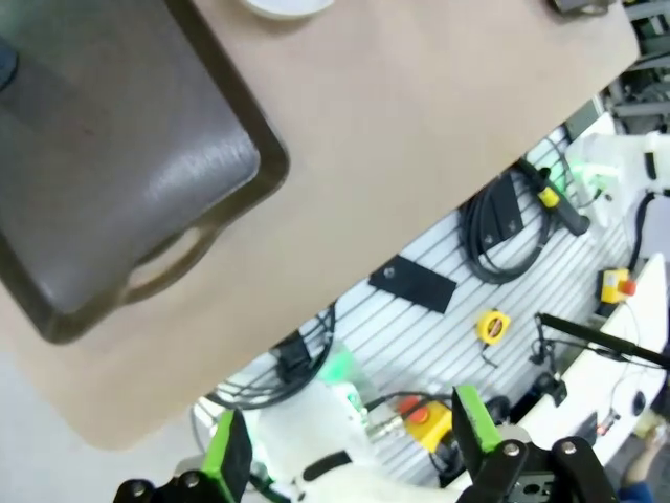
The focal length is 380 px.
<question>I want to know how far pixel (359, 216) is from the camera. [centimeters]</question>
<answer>38.5 centimeters from the camera.</answer>
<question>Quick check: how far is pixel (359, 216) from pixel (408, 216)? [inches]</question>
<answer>The distance is about 2.2 inches.</answer>
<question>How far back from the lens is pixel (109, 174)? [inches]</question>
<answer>About 11.2 inches.</answer>
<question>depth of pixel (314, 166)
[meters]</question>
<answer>Maybe 0.360 meters.</answer>
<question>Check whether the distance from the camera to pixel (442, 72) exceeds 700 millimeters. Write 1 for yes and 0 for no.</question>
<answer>0</answer>
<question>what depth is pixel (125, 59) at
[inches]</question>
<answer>It's 10.6 inches away.</answer>
